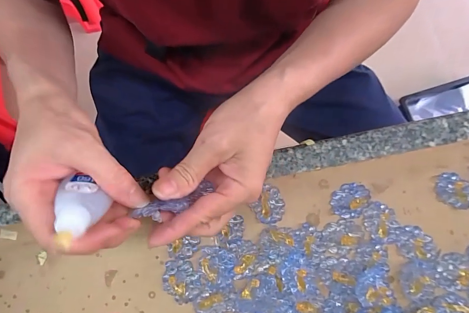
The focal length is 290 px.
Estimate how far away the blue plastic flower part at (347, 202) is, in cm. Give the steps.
Edge pixels: (330, 200), (370, 200)
Physical span: about 3.8 cm
Span in the image = 370 - 330 = 40 px
Distance from the camera = focal length * physical span / span in the image = 290 * 3.8 / 40 = 27.6 cm
